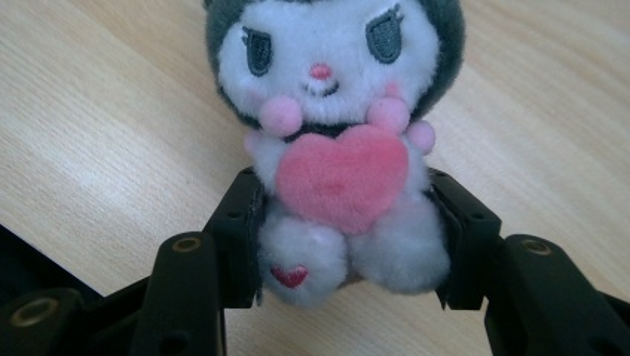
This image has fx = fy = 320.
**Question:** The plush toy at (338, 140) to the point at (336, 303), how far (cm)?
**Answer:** ~10.1 cm.

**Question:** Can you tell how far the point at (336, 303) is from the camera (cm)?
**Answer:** ~14.5 cm.

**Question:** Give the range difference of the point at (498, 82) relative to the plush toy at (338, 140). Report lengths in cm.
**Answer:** ~8.9 cm.

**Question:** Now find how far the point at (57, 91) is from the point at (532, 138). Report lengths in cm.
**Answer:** ~21.9 cm.

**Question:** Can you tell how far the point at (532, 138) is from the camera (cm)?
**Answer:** ~15.6 cm.

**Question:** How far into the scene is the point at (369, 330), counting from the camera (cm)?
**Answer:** ~14.6 cm.

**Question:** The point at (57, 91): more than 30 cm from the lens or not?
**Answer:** No.

